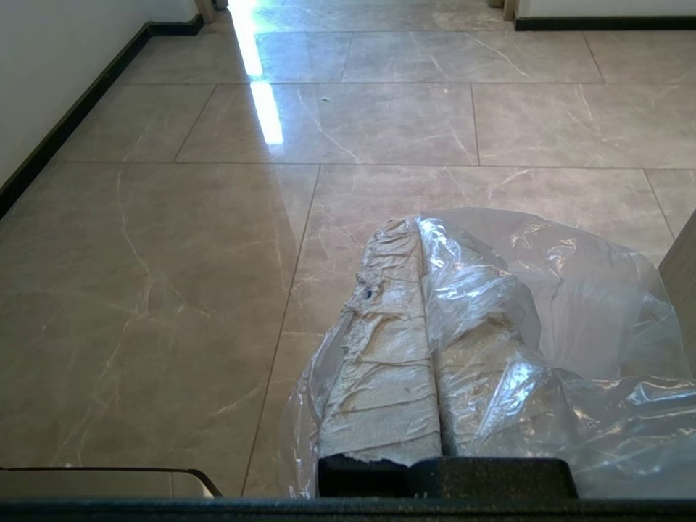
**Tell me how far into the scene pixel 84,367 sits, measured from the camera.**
About 2.9 ft

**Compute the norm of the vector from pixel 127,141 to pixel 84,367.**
About 2.4 ft

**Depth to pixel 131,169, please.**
About 4.2 ft

